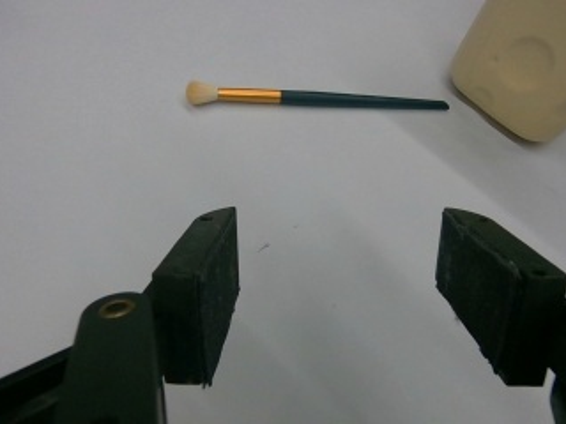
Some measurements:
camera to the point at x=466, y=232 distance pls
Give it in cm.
8.9 centimeters
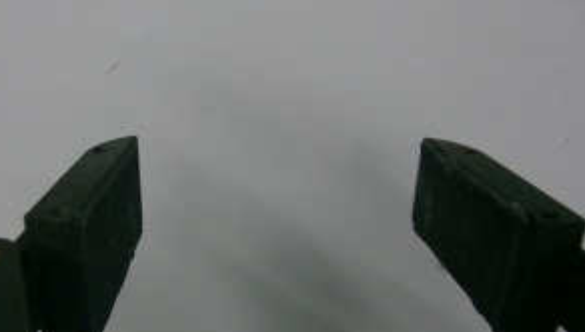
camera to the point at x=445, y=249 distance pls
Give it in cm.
9.6 centimeters
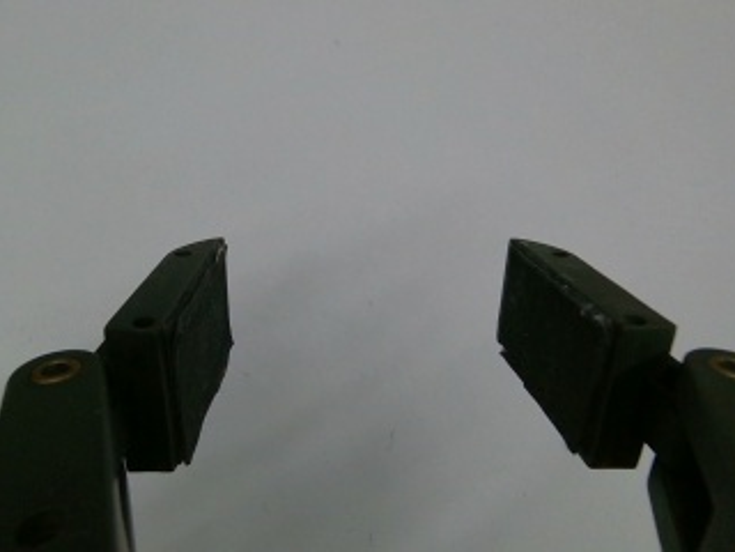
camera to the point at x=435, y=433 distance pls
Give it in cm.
16.8 centimeters
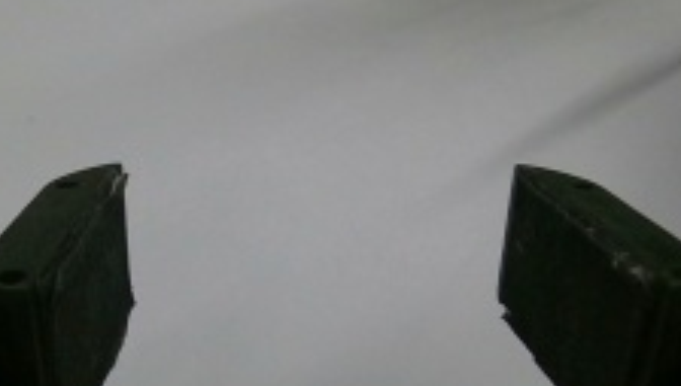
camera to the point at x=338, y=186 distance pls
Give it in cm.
25.0 centimeters
